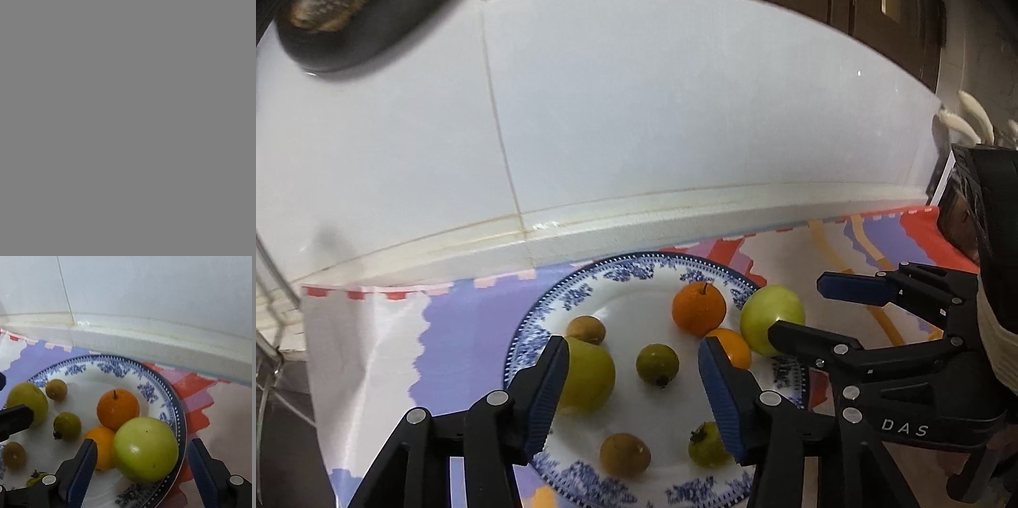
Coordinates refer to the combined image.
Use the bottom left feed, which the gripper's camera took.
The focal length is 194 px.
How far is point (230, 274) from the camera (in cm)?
14.1
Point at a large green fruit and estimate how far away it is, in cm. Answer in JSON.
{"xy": [146, 449], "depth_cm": 12.0}
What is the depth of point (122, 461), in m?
0.13
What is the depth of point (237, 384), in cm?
20.2
